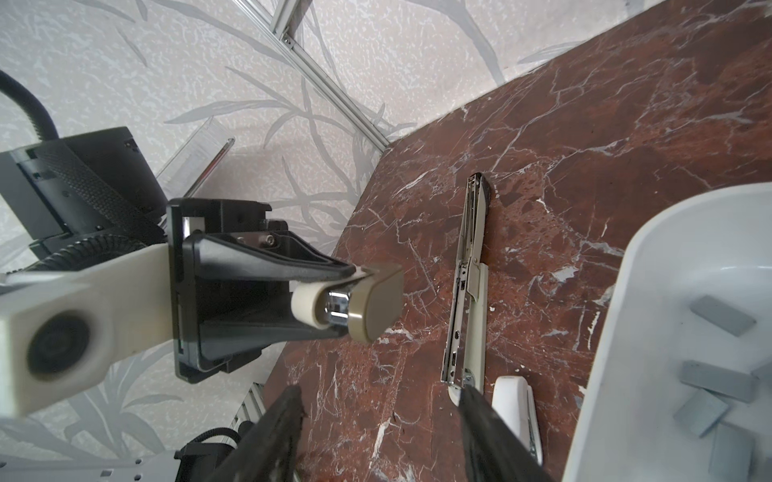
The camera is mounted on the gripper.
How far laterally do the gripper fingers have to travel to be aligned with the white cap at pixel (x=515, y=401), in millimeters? The TCP must translate sideways to align with the white cap at pixel (x=515, y=401), by 113mm to the right.
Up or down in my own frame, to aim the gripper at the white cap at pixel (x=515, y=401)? For pointing at the white cap at pixel (x=515, y=401), the required vertical shift in the end effector's frame is down.
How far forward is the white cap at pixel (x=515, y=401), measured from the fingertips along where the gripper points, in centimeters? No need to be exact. The forward distance from the fingertips along the approach axis to the white cap at pixel (x=515, y=401) is 8cm.
